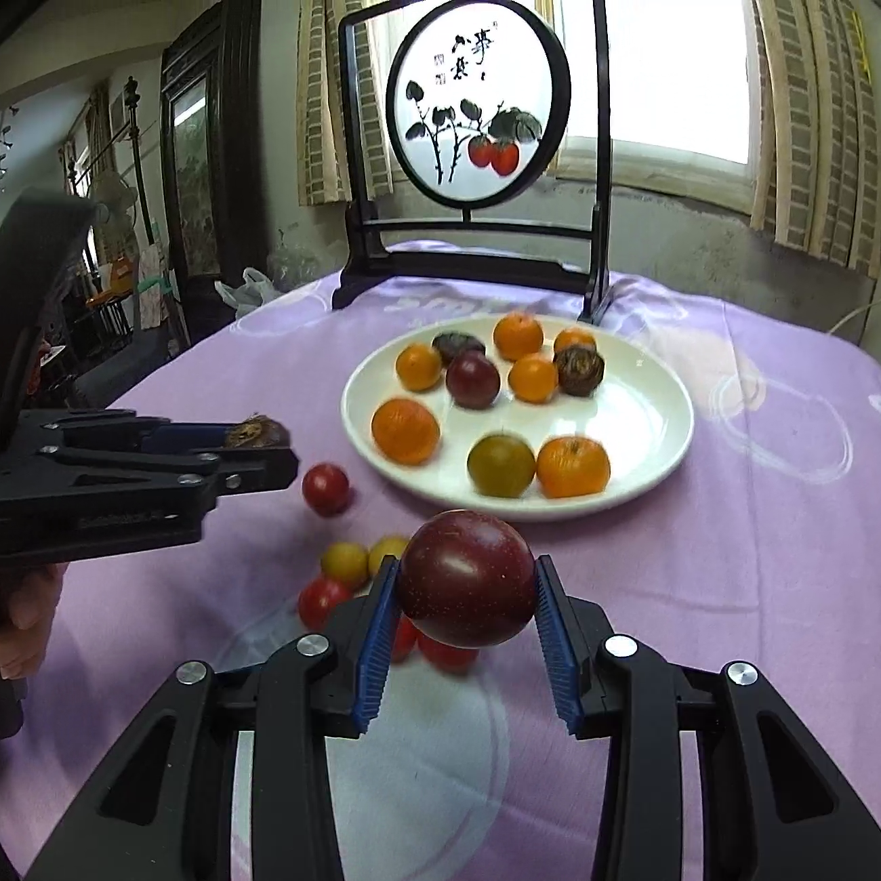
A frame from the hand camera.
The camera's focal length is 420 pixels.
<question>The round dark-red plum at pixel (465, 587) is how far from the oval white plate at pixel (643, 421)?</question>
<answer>0.244 m</answer>
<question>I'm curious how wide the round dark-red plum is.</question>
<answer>0.037 m</answer>
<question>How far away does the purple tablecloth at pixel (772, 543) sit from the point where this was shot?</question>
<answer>0.208 m</answer>
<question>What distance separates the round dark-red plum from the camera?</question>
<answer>0.101 m</answer>
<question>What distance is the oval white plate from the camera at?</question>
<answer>0.296 m</answer>
